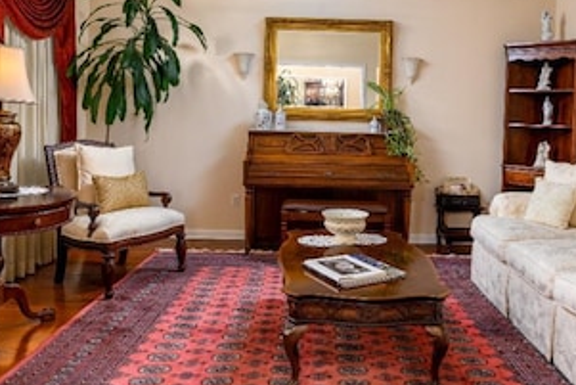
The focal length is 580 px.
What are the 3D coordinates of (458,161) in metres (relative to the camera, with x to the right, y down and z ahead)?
(1.65, -0.31, 5.46)

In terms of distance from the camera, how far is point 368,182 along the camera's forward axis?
490 centimetres

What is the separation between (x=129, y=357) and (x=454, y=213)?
3473 millimetres

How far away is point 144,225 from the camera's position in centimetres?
403

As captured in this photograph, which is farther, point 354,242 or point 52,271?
point 52,271

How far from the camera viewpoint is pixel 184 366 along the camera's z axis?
2.79m

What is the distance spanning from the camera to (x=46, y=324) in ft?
11.1

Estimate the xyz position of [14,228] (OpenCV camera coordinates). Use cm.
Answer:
(-127, 15, 283)

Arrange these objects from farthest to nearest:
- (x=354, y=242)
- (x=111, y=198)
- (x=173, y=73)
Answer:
(x=173, y=73), (x=111, y=198), (x=354, y=242)

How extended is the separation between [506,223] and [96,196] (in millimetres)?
2822

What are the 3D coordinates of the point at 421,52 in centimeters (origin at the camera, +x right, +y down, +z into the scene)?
(129, -135, 535)

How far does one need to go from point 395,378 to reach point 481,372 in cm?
42

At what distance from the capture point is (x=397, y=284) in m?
2.53

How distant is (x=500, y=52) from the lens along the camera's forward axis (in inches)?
210

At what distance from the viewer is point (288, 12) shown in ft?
17.5

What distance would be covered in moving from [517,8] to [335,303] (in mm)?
4159

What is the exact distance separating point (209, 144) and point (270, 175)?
34.6 inches

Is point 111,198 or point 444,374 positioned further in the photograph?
point 111,198

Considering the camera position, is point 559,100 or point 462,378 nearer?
point 462,378

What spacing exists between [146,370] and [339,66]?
3.46 metres

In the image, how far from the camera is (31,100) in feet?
10.2

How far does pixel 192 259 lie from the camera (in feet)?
15.8

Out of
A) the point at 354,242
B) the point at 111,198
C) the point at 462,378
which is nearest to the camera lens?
the point at 462,378
